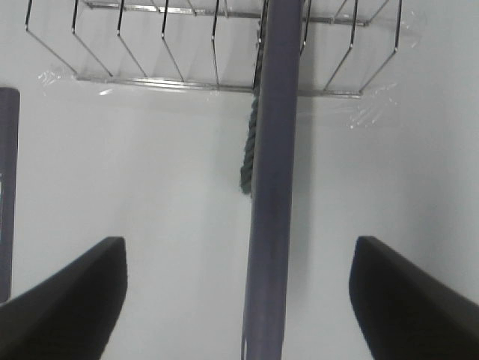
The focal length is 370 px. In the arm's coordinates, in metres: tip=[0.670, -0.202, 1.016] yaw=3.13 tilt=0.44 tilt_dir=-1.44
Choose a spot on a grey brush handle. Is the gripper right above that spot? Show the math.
Grey brush handle: pixel (266, 280)
Going straight down, the gripper lands at: (248, 225)
Offset right in the image ≈ 0.012 m
Offset up in the image ≈ -0.035 m
Image right, in the arm's axes = (cos(yaw), sin(yaw)) = (cos(3.13), sin(3.13)) = (-1.000, 0.012)
Image up, in the arm's axes = (-sin(yaw), cos(yaw)) = (-0.012, -1.000)
Move = offset right × image right + offset up × image up = 0.012 × (-1.000, 0.012) + (-0.035) × (-0.012, -1.000) = (-0.012, 0.035) m
Target = tip + move = (0.670, -0.202) + (-0.012, 0.035) = (0.658, -0.167) m
Length of the move = √((-0.012)² + 0.035²) = 0.037 m
Lined up (within 0.02 m)? 0.037 ≥ 0.02, so no
